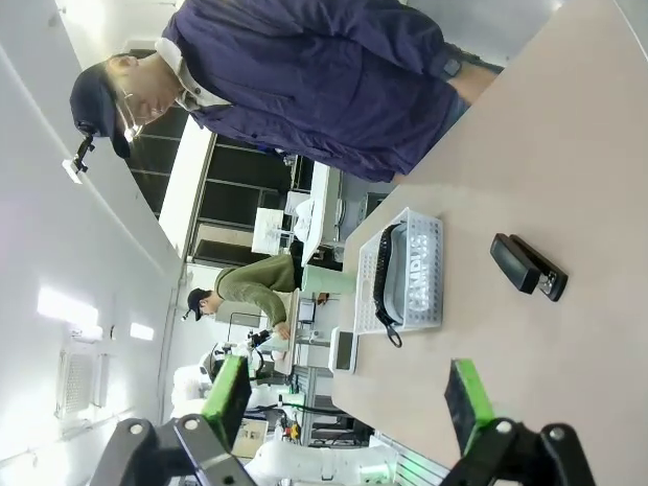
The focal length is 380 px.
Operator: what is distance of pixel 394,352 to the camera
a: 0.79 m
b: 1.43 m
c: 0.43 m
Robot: a
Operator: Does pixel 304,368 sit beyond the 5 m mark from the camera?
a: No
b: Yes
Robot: a
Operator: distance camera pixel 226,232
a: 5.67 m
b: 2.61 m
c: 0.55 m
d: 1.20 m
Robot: a
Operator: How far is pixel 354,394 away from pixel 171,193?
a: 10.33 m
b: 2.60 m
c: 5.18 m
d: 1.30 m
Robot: c
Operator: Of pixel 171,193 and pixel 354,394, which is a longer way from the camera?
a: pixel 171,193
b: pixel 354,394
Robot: a
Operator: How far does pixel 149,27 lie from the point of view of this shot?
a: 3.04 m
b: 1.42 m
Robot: a
